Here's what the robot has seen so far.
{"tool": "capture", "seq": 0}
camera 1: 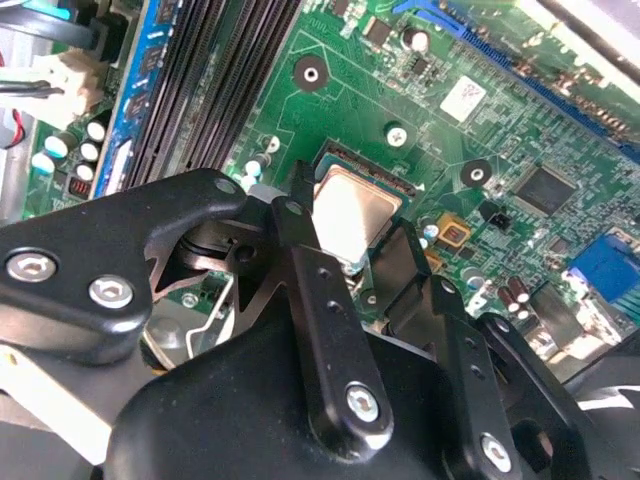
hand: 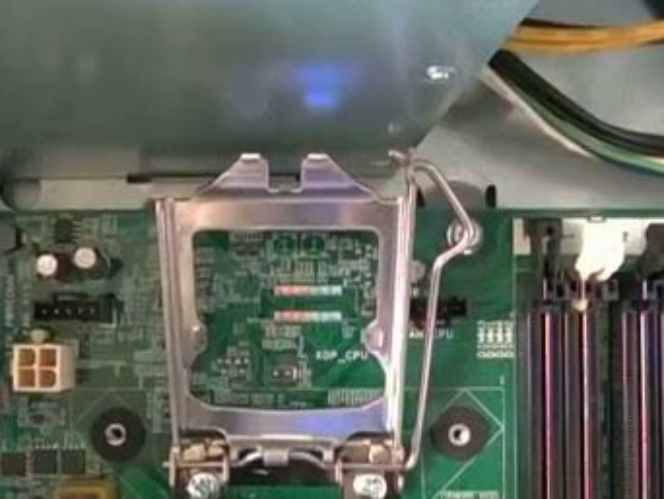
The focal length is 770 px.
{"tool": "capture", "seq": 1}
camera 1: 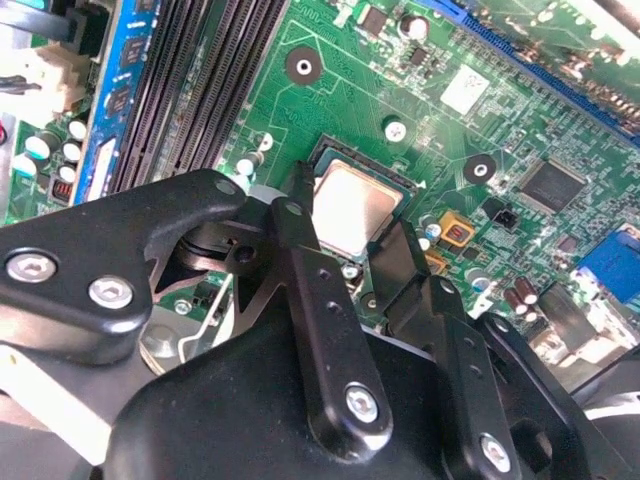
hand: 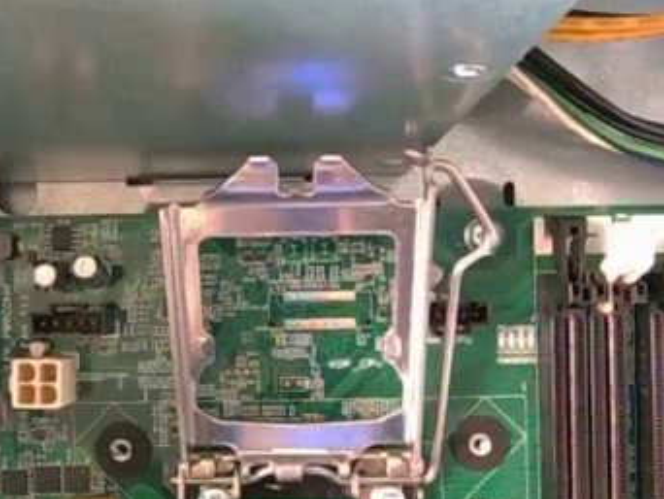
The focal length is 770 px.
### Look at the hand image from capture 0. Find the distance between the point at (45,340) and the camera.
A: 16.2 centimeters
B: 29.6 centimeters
A

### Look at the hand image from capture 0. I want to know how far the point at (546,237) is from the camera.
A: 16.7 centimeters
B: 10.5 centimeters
A

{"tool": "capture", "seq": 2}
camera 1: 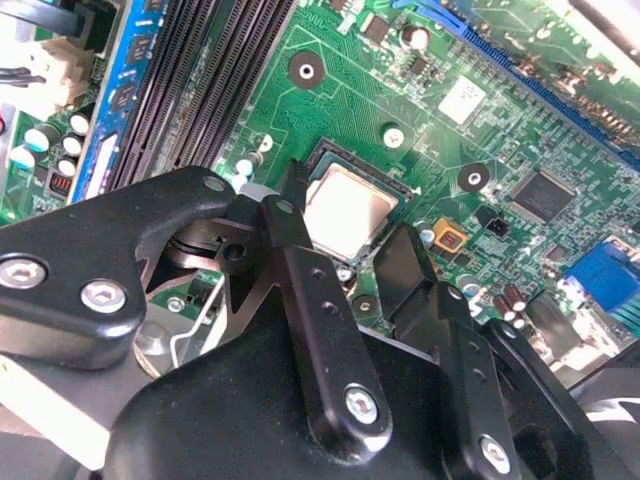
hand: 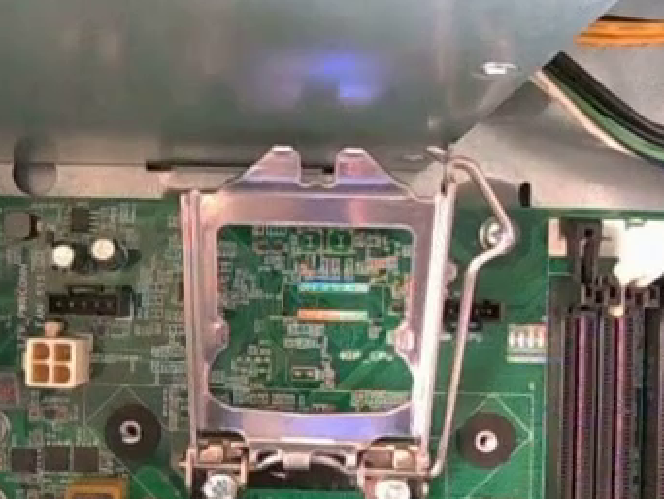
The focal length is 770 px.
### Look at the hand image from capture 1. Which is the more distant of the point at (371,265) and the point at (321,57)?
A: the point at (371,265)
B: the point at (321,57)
A

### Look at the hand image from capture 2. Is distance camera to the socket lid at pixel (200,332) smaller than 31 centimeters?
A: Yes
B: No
A

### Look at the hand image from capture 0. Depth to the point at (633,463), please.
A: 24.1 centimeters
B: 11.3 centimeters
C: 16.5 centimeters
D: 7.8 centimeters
C

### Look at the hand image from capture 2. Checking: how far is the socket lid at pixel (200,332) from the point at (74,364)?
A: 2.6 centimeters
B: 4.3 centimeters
A

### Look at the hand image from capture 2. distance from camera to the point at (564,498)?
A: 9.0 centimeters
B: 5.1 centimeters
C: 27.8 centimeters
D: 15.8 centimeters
D

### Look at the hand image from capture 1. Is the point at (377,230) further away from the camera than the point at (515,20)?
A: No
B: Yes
B

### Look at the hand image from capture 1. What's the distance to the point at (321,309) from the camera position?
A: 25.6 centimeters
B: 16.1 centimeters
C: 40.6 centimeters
B

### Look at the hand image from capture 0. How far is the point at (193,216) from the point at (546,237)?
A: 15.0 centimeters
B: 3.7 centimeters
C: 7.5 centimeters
C

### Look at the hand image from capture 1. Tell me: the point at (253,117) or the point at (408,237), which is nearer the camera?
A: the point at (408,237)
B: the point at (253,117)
B

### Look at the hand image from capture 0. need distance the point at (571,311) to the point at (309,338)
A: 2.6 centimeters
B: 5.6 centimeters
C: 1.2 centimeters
B

